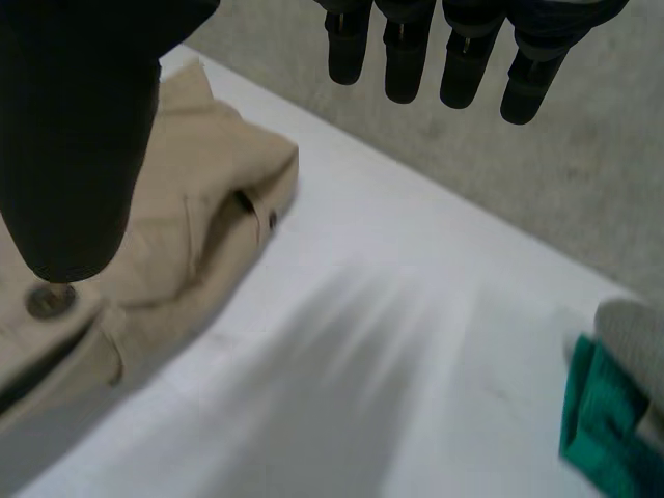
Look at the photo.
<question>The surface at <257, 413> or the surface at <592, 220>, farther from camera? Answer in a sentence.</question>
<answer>The surface at <592, 220>, it's more distant.</answer>
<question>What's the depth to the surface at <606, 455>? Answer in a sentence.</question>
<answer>The camera is 0.254 m from the surface at <606, 455>.</answer>
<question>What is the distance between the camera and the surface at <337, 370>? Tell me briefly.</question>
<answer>Around 0.263 m.</answer>
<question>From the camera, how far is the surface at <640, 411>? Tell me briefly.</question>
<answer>0.250 m or so.</answer>
